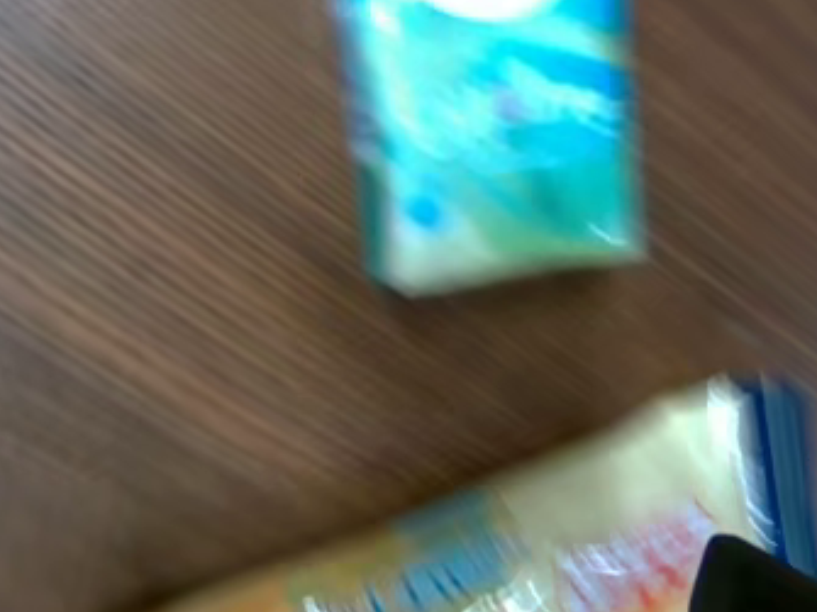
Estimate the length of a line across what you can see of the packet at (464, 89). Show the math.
Actual size ~ 5.4 cm
Opposite edges: (352, 101), (628, 72)
Apparent size = sqrt((628 - 352)**2 + (101 - 72)**2) = 278 px
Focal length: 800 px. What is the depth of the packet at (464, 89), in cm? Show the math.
Distance = focal length * actual size / apparent size = 800 * 5.4 / 278 = 15.5 cm
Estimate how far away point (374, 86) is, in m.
0.151
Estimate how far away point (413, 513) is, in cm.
19.5
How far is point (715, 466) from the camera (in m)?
0.189
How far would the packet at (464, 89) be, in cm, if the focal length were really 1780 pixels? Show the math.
Distance = focal length * actual size / apparent size = 1780 * 5.4 / 278 = 34.6 cm
